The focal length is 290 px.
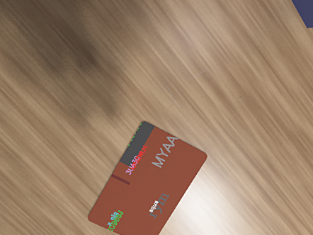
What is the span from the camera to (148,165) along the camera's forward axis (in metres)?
0.21

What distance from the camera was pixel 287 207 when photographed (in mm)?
226

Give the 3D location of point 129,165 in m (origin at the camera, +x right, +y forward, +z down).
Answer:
(-0.019, 0.205, 0.034)

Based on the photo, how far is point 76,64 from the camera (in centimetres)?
18.7

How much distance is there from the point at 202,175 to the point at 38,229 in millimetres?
127

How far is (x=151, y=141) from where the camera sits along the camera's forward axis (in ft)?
0.67

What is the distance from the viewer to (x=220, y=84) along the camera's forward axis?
199mm

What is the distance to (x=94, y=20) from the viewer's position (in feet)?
0.60

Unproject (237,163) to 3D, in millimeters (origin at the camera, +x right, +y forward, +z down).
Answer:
(59, 214, 33)

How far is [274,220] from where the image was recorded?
22.8 centimetres

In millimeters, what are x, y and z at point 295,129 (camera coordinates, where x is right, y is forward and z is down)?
(99, 212, 8)

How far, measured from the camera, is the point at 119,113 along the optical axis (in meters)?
0.20

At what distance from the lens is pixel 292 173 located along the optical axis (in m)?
0.22
